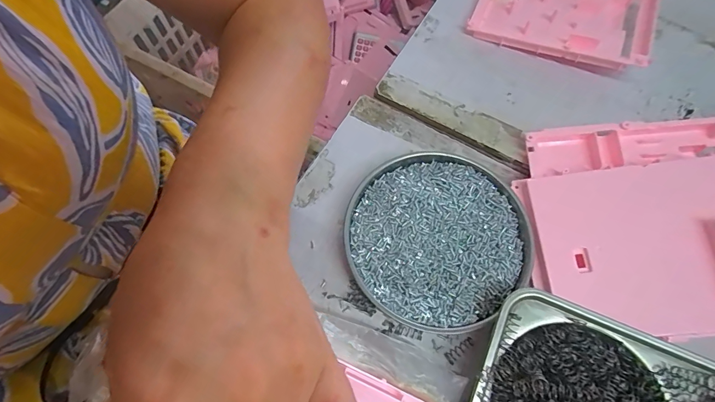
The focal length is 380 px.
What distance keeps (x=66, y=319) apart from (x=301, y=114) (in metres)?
0.22

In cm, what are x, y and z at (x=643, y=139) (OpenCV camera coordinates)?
(23.2, -5.0, 31.2)

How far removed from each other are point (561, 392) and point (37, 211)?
0.940 feet

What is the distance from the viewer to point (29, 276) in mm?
191

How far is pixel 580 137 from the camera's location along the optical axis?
0.32 meters

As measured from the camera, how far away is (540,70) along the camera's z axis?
0.37m

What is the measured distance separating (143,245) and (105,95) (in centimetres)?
9.9

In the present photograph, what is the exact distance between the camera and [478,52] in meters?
0.37

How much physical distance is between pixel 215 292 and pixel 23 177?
0.11 meters

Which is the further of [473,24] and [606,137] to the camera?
[473,24]

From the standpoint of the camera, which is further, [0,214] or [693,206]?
[693,206]

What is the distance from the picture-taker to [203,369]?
124 mm

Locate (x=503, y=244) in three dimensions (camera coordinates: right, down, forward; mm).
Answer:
(109, 33, 287)

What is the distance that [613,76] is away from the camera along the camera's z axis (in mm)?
366

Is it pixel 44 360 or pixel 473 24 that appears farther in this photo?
pixel 473 24

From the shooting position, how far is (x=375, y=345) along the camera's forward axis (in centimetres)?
24.7

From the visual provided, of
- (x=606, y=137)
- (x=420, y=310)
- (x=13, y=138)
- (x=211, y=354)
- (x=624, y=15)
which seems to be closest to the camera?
(x=211, y=354)

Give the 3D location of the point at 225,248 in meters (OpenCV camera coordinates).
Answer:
(-0.052, 0.019, 0.151)

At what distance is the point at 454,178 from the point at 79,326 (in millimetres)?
321

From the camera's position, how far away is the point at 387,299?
10.71 inches

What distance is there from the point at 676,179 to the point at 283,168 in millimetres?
277

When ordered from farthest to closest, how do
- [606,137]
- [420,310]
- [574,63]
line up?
[574,63]
[606,137]
[420,310]

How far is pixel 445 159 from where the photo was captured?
310mm
